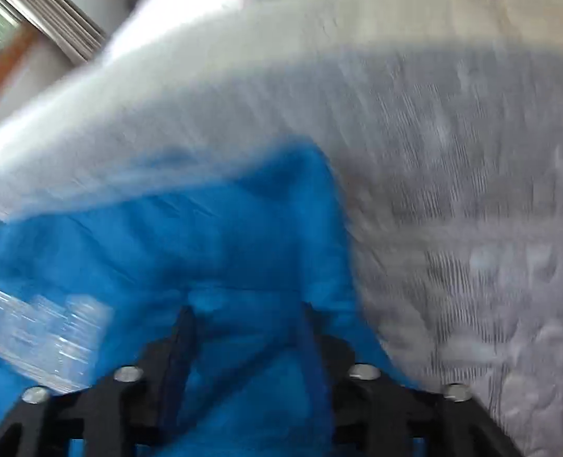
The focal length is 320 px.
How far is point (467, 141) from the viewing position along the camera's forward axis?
14.7cm

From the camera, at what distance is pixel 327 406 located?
0.07 meters

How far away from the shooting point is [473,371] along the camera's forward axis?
0.11m

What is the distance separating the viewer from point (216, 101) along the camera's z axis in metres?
0.23

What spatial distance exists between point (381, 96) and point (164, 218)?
14.5 centimetres

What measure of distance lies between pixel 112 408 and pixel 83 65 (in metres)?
2.19

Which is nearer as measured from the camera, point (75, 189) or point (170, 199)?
point (170, 199)

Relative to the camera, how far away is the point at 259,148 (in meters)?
0.19

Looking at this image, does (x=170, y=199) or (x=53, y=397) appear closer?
(x=53, y=397)

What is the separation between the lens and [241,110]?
0.695 feet

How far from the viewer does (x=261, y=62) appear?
22.8 centimetres

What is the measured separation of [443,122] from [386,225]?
0.235ft

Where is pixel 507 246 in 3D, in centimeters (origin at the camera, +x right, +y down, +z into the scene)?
(10.5, 0.8, 12.1)

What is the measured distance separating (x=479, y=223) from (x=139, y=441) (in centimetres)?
15.4

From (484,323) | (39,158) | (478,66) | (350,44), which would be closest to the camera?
(484,323)

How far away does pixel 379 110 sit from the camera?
17.3cm

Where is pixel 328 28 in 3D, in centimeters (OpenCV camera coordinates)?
(4.2, -16.1, 22.2)

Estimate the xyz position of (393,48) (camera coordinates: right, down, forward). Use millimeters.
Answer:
(82, -126, 190)

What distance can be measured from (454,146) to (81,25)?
222.3 cm

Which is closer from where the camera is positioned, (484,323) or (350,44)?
(484,323)

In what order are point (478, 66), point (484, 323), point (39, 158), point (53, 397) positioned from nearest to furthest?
1. point (53, 397)
2. point (484, 323)
3. point (478, 66)
4. point (39, 158)

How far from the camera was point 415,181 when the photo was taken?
0.15 m
